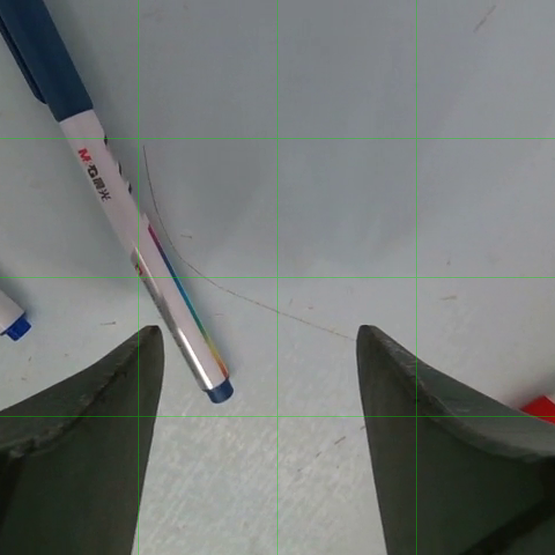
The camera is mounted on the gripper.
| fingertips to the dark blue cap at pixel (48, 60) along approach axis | 0.043m. |
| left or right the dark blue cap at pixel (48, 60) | Left. |
